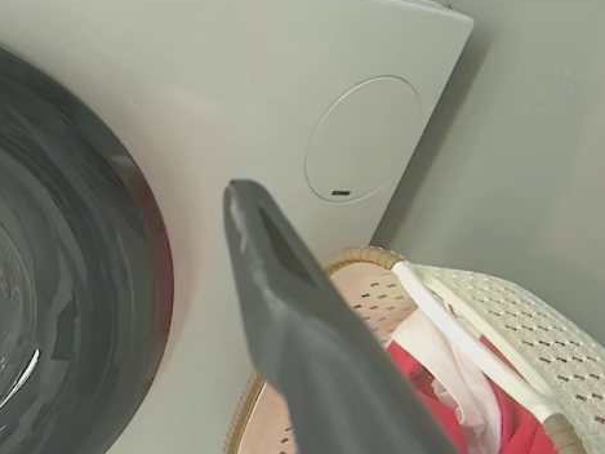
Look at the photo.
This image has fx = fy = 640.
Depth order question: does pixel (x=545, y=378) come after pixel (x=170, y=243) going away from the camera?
no
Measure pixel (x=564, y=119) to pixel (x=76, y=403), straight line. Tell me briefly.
Straight-line distance, pixel (x=564, y=119) to pixel (x=76, y=403): 41.9 cm.
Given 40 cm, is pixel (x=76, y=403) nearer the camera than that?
no
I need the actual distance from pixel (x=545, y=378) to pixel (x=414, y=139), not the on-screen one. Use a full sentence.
A string stretched from pixel (x=545, y=378) to pixel (x=414, y=139) would measure 24.8 cm.
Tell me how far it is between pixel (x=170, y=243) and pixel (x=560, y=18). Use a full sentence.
distance from pixel (x=170, y=243) to pixel (x=560, y=18) is roughly 33.1 cm
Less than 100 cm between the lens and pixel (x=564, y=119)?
yes
